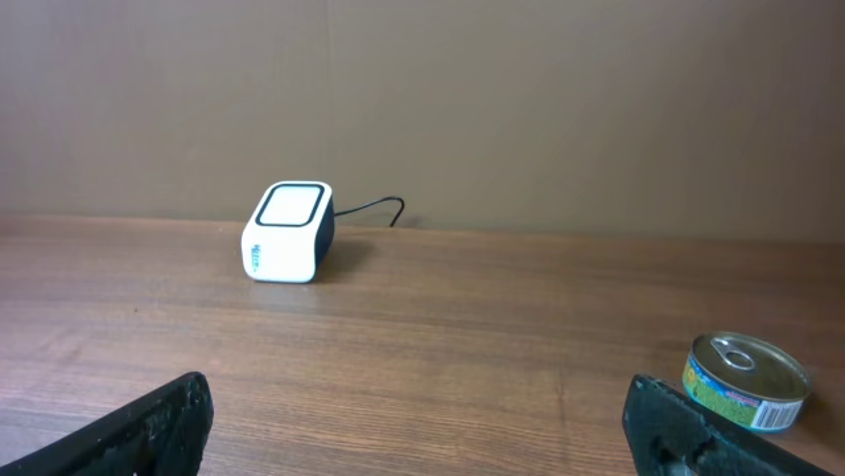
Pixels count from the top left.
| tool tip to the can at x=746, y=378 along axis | 16.5 centimeters. |
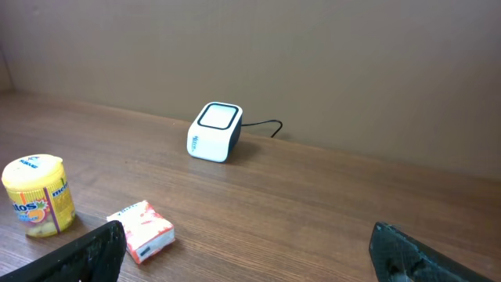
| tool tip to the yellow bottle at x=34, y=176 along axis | 17.2 centimeters. |
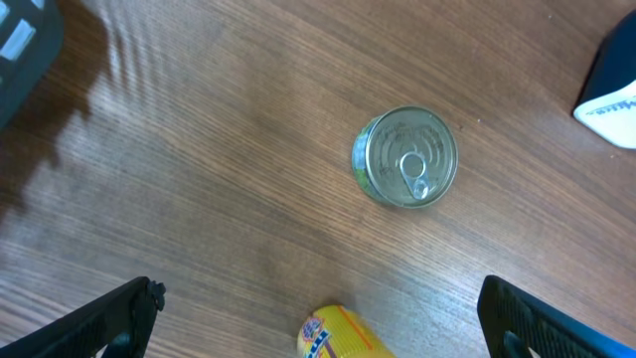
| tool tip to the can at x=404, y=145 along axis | 15.5 centimeters. |
